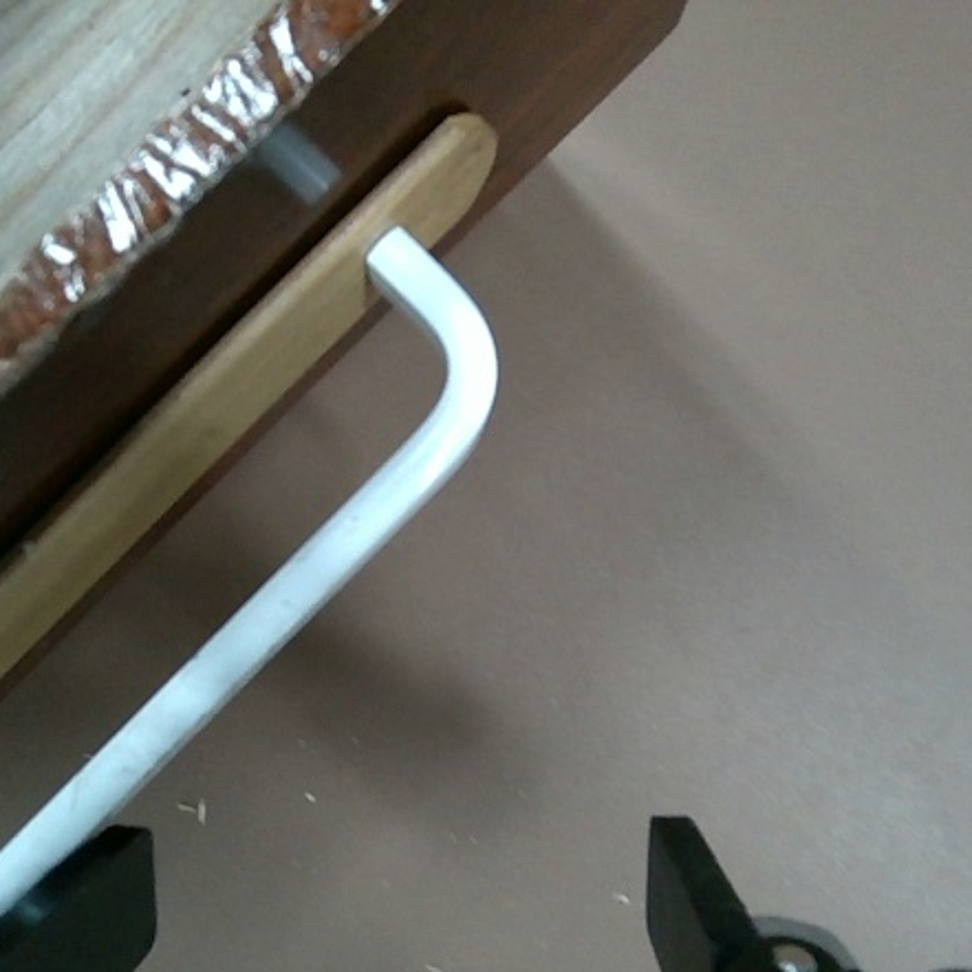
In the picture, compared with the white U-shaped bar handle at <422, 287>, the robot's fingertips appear lower.
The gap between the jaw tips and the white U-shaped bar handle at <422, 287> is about 10.7 cm.
